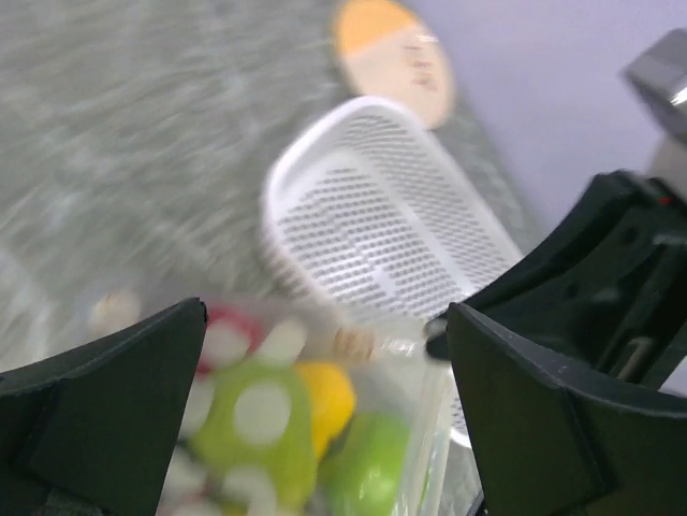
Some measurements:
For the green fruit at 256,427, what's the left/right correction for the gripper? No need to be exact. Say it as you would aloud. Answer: left four centimetres
